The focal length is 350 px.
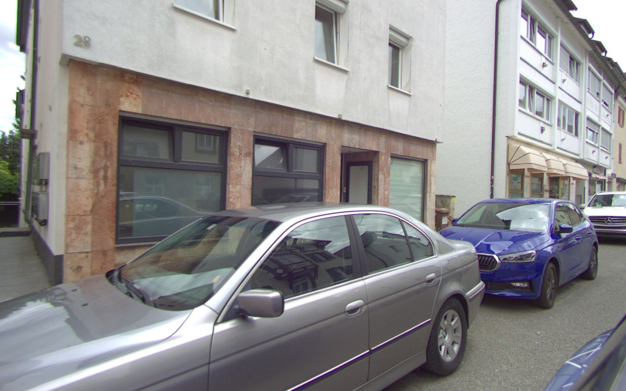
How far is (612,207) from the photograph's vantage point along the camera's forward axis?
467 inches

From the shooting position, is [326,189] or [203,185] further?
[326,189]

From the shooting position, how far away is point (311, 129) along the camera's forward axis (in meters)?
6.79

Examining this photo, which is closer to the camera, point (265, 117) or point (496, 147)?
point (265, 117)

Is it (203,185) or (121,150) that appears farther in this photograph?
(203,185)

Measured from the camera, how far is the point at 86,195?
4.30 meters

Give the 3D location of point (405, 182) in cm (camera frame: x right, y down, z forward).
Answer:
(246, -33, 926)

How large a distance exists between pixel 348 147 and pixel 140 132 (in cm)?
446

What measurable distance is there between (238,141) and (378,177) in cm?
383

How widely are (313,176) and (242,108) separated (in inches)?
78.0

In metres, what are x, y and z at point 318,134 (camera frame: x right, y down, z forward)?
(0.10, -1.18, 6.94)

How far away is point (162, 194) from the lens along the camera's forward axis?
16.5ft

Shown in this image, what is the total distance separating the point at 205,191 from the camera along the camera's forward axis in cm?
567

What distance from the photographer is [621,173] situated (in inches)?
1133

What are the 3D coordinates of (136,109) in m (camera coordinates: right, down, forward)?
(-2.42, -1.14, 4.65)

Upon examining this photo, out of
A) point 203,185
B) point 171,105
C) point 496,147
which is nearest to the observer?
point 171,105

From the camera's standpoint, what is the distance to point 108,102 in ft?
14.4

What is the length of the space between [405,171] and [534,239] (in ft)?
15.3

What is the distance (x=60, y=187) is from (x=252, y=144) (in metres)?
2.84

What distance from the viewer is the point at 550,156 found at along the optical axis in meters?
14.5

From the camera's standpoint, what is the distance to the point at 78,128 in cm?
422

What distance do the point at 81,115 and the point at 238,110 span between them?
2.26m

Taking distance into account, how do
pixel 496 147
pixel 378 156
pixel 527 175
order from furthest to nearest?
pixel 527 175 → pixel 496 147 → pixel 378 156
